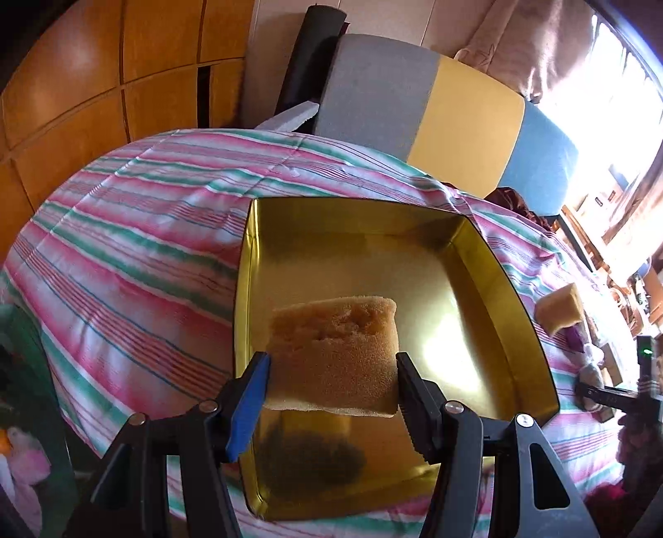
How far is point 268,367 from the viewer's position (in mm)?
106

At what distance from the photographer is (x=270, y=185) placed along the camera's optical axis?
1.153ft

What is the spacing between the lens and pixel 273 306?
231 millimetres

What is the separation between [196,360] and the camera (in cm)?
18.8

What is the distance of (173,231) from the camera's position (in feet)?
0.883

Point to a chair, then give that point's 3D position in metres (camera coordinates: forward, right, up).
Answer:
[414, 99], at (0.689, 0.306, 0.683)

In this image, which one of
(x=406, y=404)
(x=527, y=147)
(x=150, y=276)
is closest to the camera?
(x=406, y=404)

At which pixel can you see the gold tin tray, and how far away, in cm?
(510, 293), 23.4 cm

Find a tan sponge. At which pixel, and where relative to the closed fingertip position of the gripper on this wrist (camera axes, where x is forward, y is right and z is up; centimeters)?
(332, 352), offset (-2.5, 0.1, 0.8)

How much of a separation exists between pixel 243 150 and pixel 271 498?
0.509m

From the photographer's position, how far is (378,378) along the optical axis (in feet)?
0.323

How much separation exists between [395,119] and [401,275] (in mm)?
784

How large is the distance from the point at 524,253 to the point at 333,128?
0.790 m

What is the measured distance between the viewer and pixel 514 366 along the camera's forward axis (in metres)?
0.223

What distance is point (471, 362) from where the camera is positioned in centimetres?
23.0

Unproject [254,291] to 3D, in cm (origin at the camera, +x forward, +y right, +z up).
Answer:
(23.7, -7.2, -0.2)

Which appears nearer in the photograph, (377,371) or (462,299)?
(377,371)

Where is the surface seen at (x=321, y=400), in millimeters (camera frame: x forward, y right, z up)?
(98, -3, -45)

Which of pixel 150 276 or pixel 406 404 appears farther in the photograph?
pixel 150 276

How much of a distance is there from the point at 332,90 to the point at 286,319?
97.8 cm
